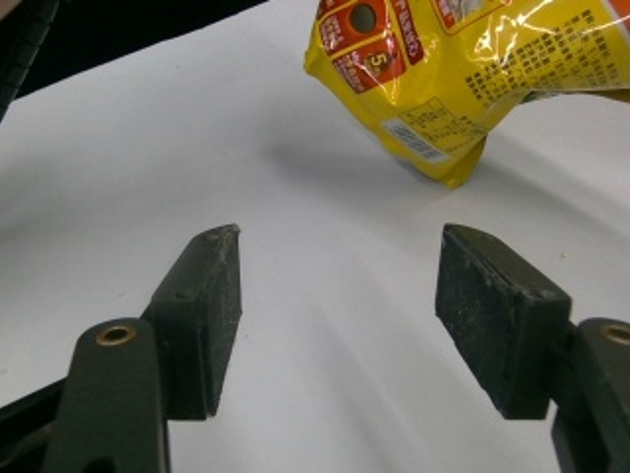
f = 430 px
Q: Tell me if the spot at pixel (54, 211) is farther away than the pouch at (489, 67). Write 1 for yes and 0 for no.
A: 1
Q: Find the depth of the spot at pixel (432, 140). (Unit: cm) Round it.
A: The spot at pixel (432, 140) has a depth from the camera of 18 centimetres.
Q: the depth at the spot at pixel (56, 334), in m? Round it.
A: Seen from the camera, the spot at pixel (56, 334) lies at a depth of 0.19 metres.
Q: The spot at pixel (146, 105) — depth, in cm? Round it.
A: Along the camera's viewing axis, the spot at pixel (146, 105) is 31 centimetres out.
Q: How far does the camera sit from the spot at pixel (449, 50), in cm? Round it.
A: In camera coordinates, the spot at pixel (449, 50) has a depth of 15 centimetres.
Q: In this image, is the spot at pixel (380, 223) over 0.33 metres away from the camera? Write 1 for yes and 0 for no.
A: 0
